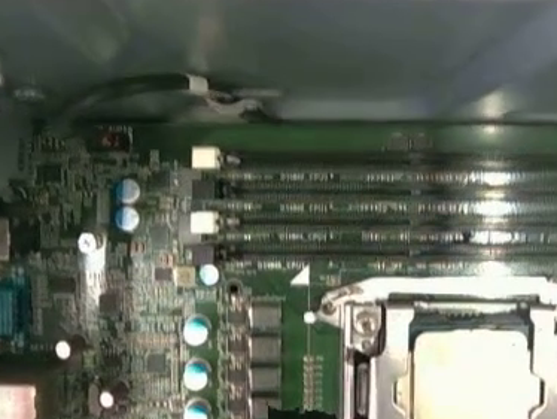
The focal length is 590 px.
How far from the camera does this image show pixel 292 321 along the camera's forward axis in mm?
207

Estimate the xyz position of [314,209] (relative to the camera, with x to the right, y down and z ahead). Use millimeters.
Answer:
(13, 0, 205)

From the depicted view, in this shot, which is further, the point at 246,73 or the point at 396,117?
the point at 396,117

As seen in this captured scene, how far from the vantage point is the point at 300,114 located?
20.1 cm

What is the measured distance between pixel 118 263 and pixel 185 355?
4.0cm

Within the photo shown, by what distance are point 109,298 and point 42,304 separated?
24 mm

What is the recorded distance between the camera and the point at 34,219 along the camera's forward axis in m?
0.201

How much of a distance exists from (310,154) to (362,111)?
2.3 cm

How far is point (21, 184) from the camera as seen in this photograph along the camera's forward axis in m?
0.203

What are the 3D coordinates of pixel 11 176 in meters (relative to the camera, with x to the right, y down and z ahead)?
(-0.072, -0.009, 0.157)

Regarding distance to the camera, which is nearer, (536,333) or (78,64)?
(78,64)

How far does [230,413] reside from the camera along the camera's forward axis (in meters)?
0.206

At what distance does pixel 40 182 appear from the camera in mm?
203

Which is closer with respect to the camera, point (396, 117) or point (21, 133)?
point (21, 133)

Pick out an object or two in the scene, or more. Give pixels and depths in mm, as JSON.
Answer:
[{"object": "cpu", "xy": [469, 398], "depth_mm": 201}, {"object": "metal-framed socket", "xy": [365, 398], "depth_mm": 204}]

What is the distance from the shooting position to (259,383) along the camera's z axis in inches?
7.86

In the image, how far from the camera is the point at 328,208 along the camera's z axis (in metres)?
0.205

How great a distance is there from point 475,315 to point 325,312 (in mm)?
52
